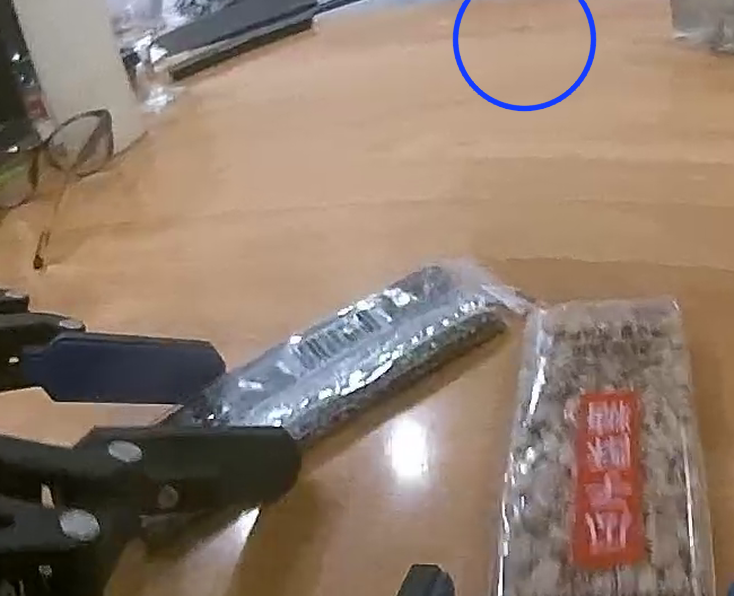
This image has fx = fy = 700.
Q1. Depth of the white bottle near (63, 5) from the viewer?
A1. Maybe 17.0in.

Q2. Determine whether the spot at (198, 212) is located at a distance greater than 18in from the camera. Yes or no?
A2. no

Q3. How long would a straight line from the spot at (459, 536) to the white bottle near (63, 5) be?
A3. 18.2in or so.

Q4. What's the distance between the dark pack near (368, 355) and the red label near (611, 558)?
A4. They're about 3.8in apart.

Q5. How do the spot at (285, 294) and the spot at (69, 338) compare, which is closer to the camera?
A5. The spot at (69, 338).

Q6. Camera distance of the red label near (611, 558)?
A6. Its depth is about 4.4in.

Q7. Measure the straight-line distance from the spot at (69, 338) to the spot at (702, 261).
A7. They're about 7.4in apart.

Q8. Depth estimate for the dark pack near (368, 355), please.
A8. About 7.6in.

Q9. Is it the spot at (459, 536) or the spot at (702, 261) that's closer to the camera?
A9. The spot at (459, 536) is closest.

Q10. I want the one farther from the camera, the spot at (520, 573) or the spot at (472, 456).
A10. It's the spot at (472, 456).

